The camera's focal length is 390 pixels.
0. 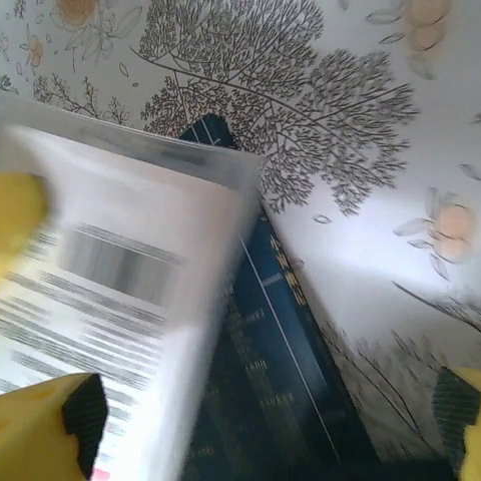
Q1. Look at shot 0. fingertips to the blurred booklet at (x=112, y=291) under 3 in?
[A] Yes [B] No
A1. [A]

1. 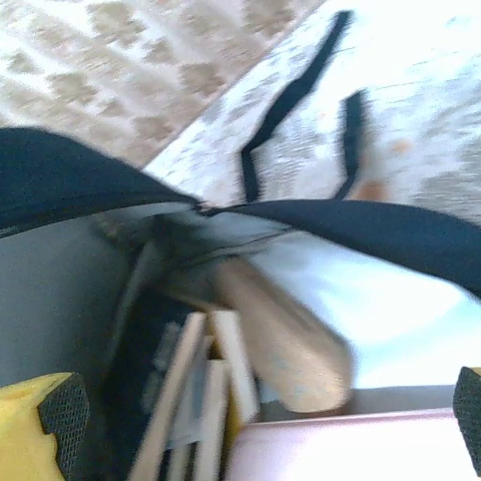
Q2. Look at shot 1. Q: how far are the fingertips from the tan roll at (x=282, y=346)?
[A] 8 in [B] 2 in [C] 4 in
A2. [A]

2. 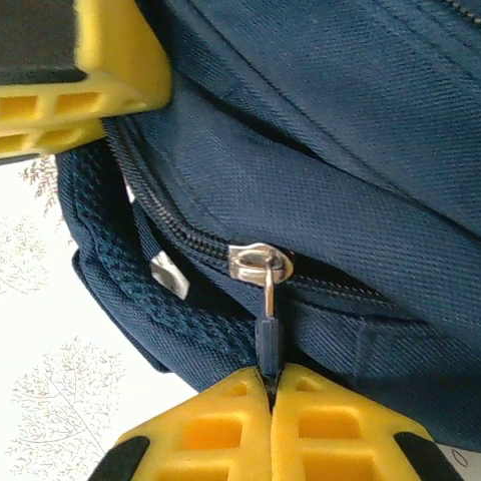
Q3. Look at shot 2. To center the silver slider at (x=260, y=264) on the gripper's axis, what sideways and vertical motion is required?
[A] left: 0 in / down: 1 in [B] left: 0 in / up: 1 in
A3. [B]

